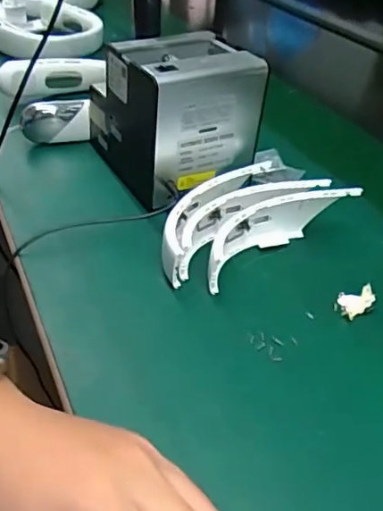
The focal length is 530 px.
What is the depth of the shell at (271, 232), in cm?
51.3
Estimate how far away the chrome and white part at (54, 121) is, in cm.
69.8
